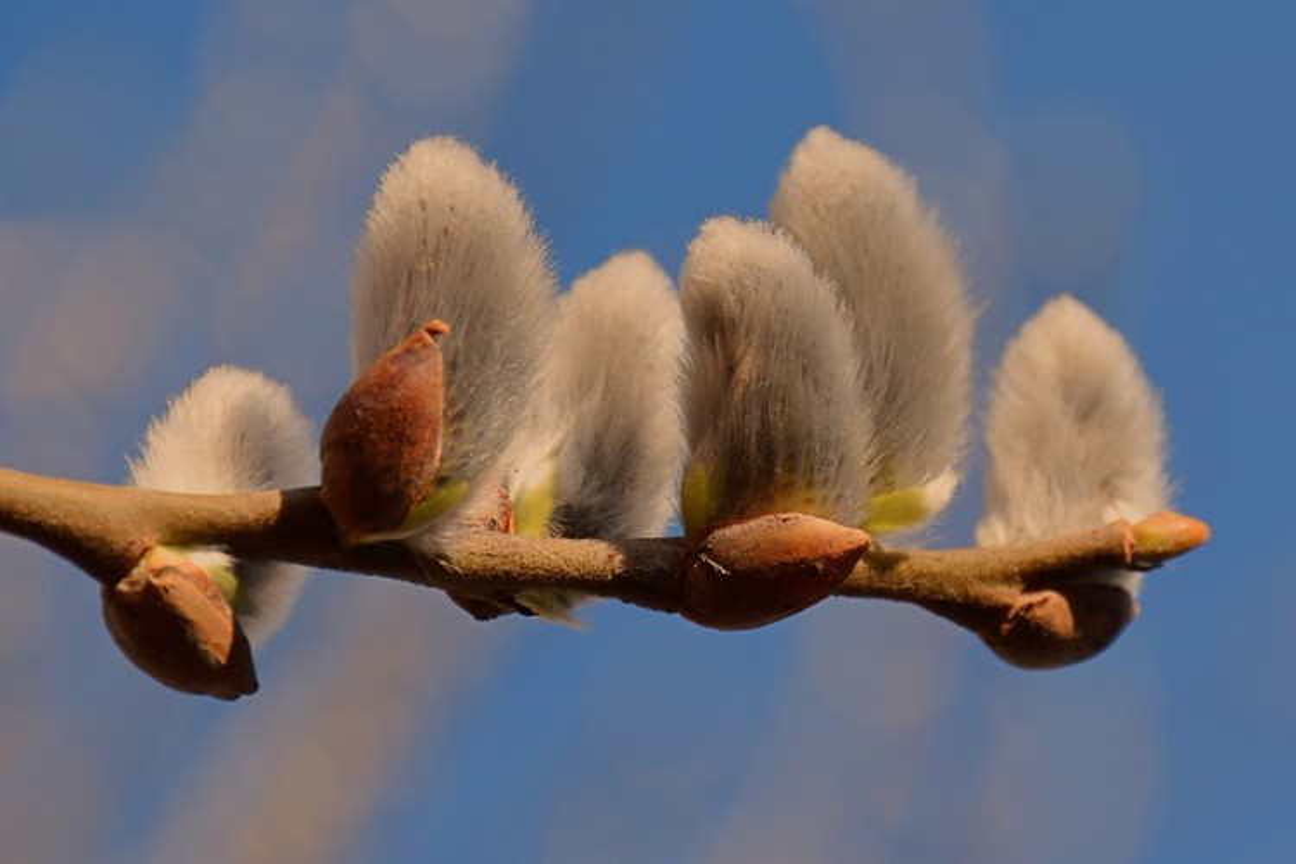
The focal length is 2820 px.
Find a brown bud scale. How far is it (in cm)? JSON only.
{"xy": [386, 438], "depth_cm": 12.6}
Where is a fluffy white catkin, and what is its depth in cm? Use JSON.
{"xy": [890, 303], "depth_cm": 14.5}
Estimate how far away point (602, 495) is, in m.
0.148
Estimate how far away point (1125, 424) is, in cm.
16.0
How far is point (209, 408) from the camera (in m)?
0.145
